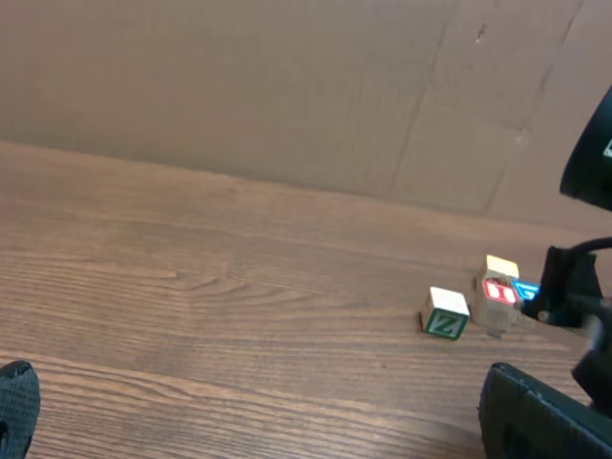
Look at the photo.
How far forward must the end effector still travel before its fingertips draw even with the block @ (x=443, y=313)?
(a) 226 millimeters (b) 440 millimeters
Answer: (a)
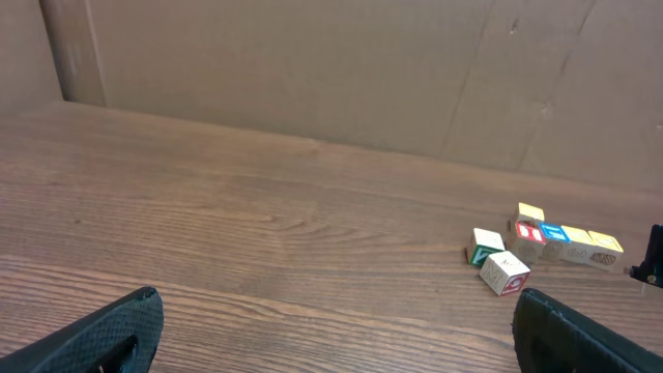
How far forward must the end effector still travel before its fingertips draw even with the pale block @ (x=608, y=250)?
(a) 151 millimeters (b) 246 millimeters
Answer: (b)
